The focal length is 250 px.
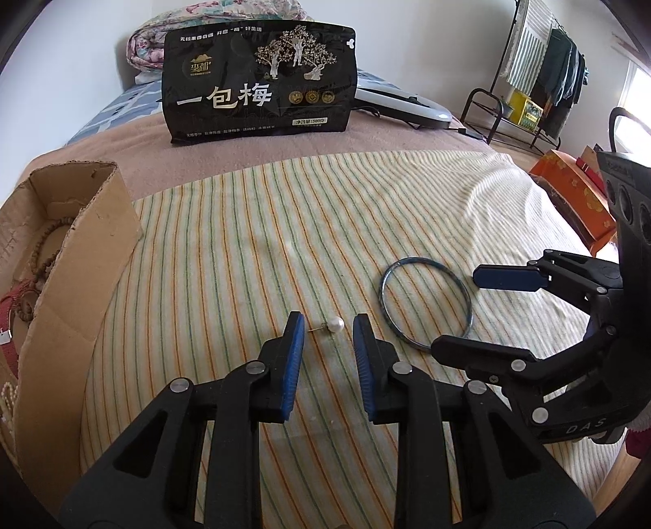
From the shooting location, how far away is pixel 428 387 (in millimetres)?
67

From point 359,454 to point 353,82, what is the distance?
0.358 meters

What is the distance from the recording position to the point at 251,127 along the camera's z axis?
0.865ft

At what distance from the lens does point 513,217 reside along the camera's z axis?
0.244 m

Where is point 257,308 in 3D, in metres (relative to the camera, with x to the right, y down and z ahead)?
(-0.039, 0.029, 0.137)

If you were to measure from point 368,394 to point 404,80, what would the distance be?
1.971 meters

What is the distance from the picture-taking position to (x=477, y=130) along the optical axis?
149.5 cm

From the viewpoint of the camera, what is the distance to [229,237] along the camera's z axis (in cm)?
16.6

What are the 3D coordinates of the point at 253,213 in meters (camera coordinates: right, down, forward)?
(-0.055, -0.033, 0.183)

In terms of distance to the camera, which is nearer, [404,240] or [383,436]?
[383,436]

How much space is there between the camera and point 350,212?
19.8cm

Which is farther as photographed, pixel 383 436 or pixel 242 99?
pixel 242 99

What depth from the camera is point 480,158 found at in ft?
1.102

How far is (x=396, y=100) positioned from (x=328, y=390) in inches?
16.19

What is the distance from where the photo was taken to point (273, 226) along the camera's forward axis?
0.177 metres

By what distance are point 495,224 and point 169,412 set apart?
0.297m

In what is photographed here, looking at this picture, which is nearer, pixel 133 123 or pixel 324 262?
pixel 324 262
